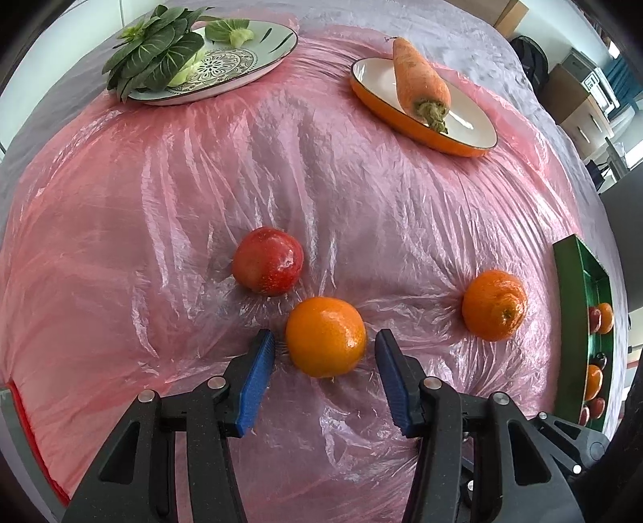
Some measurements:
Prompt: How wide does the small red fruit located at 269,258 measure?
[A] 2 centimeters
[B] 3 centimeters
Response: B

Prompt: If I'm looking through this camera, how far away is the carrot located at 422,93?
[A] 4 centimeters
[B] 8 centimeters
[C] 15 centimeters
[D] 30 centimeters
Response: C

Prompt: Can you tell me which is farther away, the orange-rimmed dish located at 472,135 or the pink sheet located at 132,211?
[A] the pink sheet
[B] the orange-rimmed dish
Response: B

